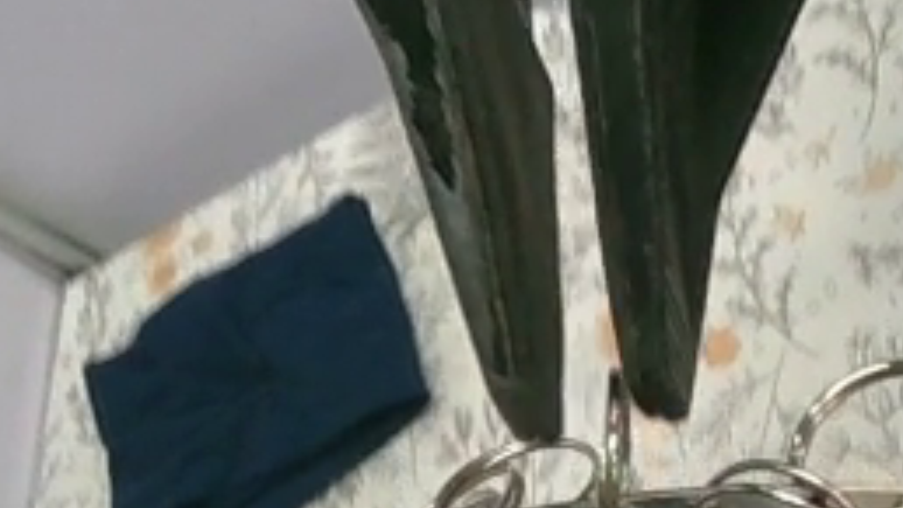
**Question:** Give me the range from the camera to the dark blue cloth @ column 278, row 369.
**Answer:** 75.1 cm

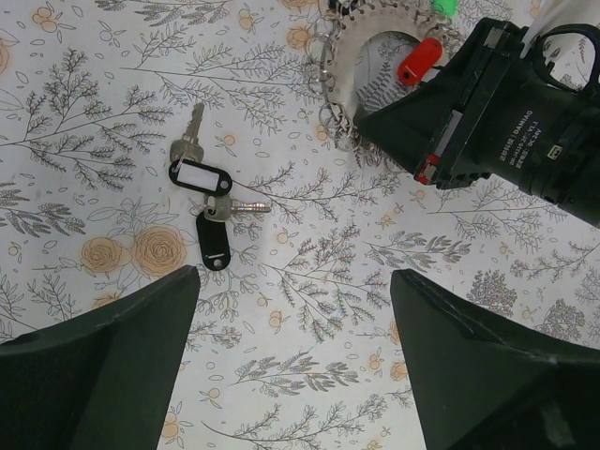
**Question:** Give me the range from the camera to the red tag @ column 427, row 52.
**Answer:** 32.1 cm

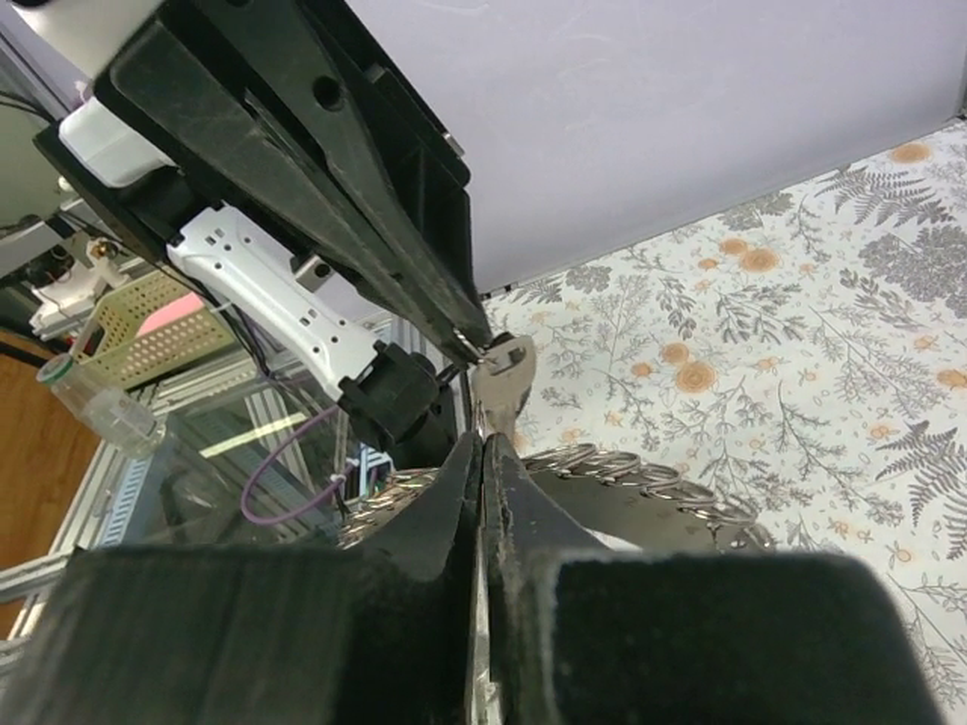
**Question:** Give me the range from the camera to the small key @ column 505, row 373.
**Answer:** 16.8 cm

